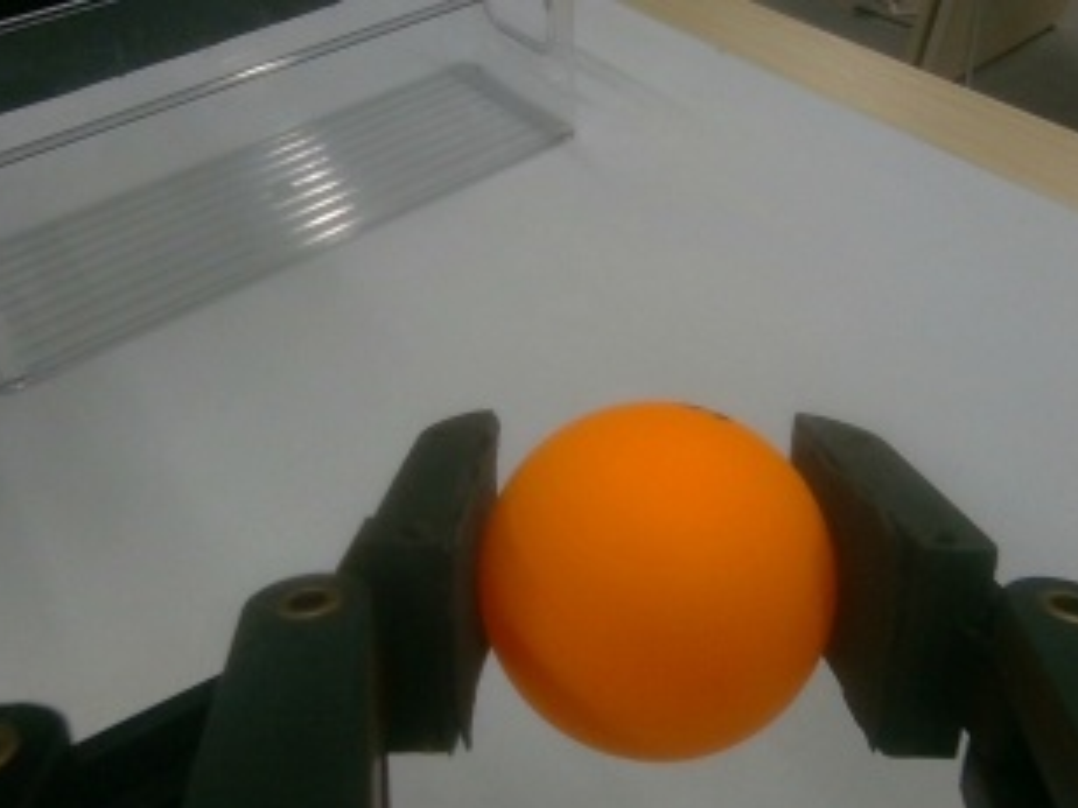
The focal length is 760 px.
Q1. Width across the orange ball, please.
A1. 4 cm

